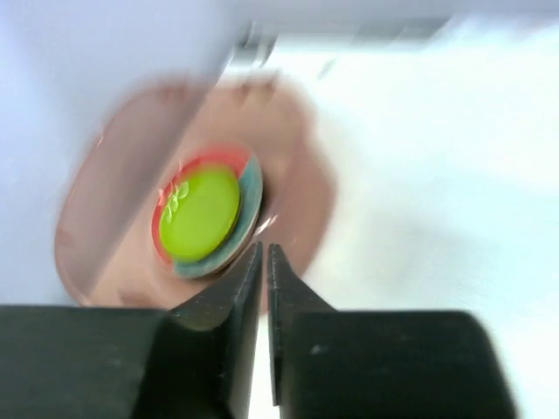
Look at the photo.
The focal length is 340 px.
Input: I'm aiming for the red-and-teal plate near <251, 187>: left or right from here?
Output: That's left.
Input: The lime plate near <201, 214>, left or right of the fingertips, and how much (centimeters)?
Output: 11.0 centimeters left.
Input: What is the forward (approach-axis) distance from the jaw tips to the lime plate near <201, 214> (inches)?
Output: Close to 9.3 inches.
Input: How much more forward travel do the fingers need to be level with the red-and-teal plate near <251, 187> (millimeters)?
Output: Roughly 257 millimeters ahead of the tips.
